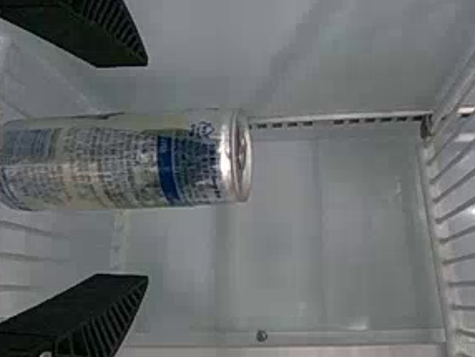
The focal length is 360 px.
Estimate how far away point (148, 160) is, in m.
0.18
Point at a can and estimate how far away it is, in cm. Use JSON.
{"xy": [115, 161], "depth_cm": 17.8}
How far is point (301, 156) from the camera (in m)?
0.36
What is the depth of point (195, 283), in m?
0.33
